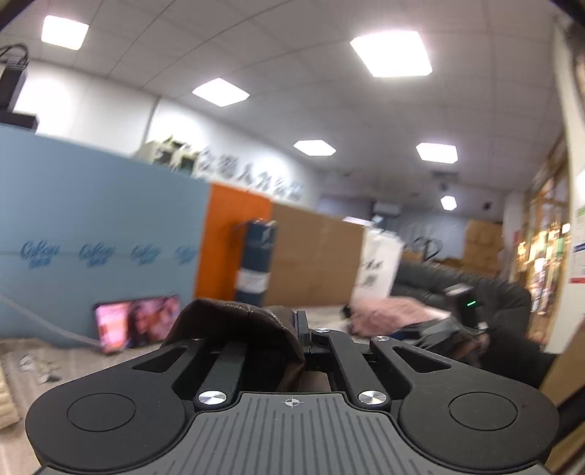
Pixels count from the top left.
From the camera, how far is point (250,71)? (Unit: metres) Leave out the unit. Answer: 2.59
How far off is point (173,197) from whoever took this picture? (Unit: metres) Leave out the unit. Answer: 0.40
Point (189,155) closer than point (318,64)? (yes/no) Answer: No
